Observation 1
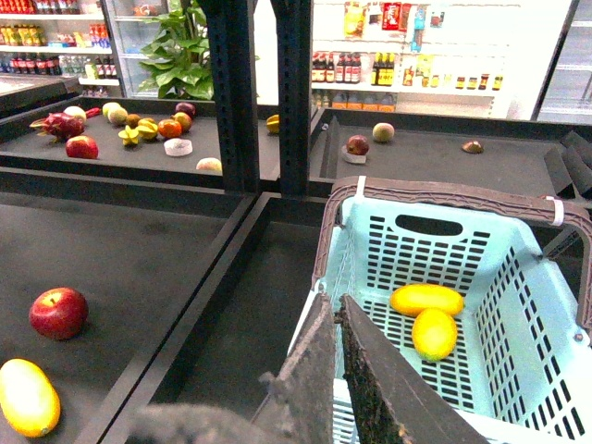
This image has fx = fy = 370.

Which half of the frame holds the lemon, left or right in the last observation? right
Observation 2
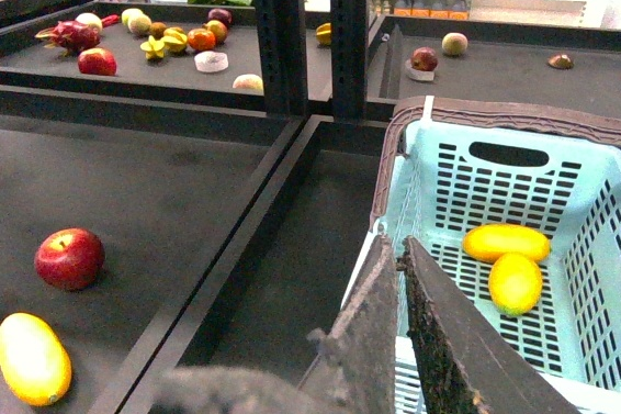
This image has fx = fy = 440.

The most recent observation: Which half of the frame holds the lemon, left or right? right
